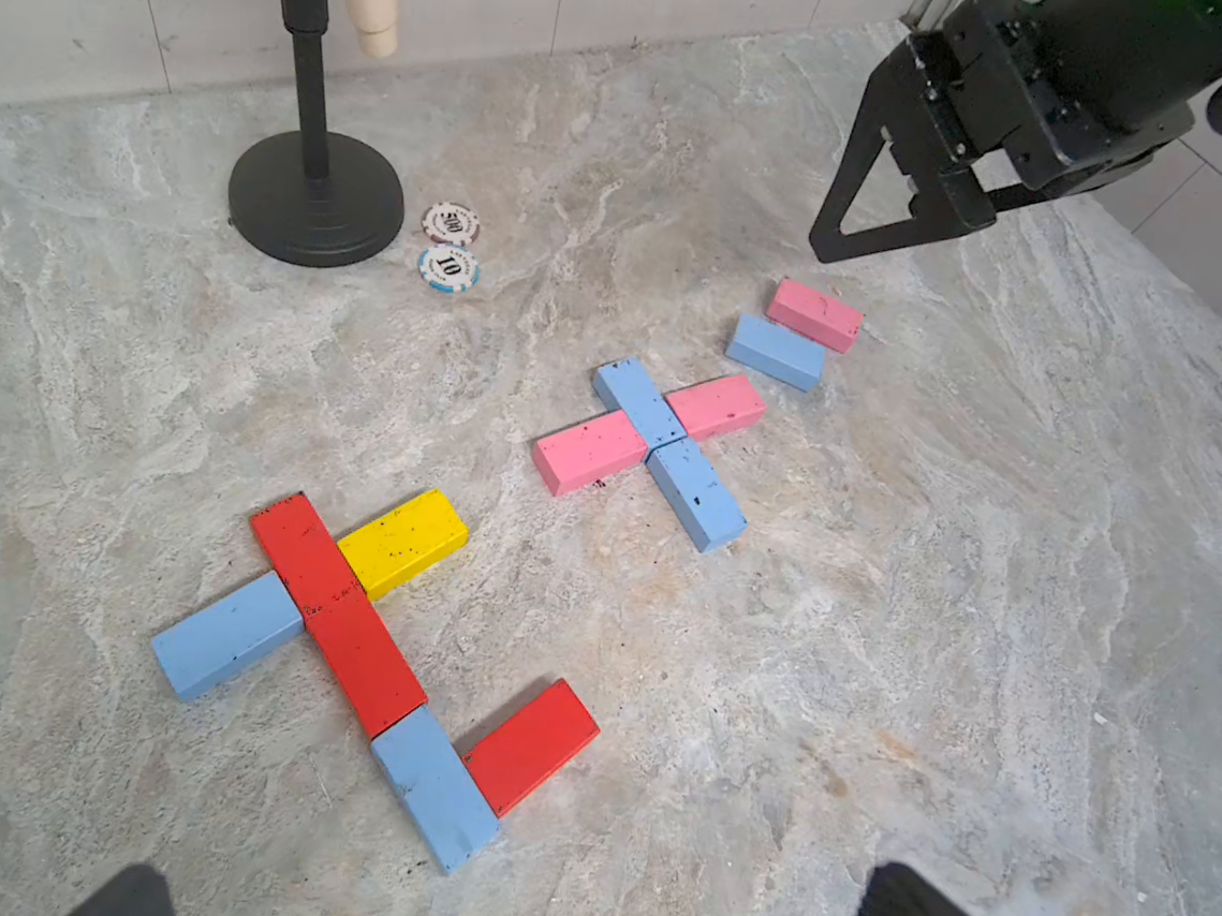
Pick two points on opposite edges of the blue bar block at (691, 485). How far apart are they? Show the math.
Actual size ≈ 6.1 cm
Edge pixels: (667, 447), (727, 542)
Apparent size = √((727 - 667)² + (542 - 447)²) = 112 px
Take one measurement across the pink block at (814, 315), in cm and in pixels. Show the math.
Actual size ≈ 6.2 cm
Edge pixels: (774, 295), (857, 336)
Apparent size = √((857 - 774)² + (336 - 295)²) = 93 px
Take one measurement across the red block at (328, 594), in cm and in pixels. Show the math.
Actual size ≈ 11.7 cm
Edge pixels: (277, 503), (399, 719)
Apparent size = √((399 - 277)² + (719 - 503)²) = 248 px
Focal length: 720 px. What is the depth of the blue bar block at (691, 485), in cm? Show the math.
Distance = focal length · actual size / apparent size = 720 · 6.1 / 112 = 39.2 cm
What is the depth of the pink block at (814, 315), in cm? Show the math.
Distance = focal length · actual size / apparent size = 720 · 6.2 / 93 = 48.0 cm
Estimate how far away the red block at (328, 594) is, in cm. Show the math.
Distance = focal length · actual size / apparent size = 720 · 11.7 / 248 = 34.0 cm
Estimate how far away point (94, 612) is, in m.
0.334
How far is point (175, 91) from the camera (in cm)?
55.8
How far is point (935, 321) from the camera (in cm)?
54.1
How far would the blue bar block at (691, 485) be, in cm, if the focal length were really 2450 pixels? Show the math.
Distance = focal length · actual size / apparent size = 2450 · 6.1 / 112 = 133.4 cm
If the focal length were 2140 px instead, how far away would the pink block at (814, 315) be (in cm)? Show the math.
Distance = focal length · actual size / apparent size = 2140 · 6.2 / 93 = 142.7 cm
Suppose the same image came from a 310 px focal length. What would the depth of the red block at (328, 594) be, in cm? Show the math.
Distance = focal length · actual size / apparent size = 310 · 11.7 / 248 = 14.6 cm
